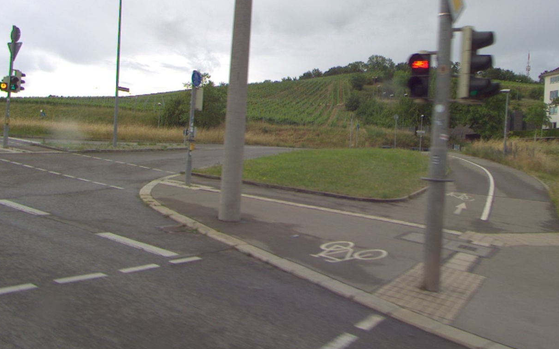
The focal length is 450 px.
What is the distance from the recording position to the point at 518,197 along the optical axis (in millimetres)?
13335

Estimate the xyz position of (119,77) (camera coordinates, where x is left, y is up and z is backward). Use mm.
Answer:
(8117, 4794, -23518)

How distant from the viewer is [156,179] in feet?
46.3

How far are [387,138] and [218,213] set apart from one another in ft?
150

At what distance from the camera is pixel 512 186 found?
15.7 metres

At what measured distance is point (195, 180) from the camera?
47.7ft

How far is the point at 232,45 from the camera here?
8517 millimetres

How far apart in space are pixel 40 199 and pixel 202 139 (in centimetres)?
2989

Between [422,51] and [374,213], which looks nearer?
[422,51]

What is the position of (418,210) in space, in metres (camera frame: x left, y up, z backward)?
(-3.49, -0.85, -11.18)

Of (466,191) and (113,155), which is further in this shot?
(113,155)

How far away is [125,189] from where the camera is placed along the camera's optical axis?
39.1 feet

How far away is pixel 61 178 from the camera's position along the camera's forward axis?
12.7 metres

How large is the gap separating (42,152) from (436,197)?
17.3 meters

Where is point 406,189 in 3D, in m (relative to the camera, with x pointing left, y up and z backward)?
(-3.73, -0.43, -13.14)

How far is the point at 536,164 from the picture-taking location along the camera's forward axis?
21.7 metres

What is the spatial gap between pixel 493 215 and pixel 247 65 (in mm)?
6885

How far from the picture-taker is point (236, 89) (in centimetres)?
853

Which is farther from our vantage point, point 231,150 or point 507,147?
point 507,147

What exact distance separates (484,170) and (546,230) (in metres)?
12.0

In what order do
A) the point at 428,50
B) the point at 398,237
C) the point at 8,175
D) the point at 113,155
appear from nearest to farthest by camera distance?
the point at 428,50 → the point at 398,237 → the point at 8,175 → the point at 113,155

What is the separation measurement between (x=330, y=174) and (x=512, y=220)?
719 cm

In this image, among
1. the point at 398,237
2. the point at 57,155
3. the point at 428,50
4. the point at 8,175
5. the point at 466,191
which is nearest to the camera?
the point at 428,50
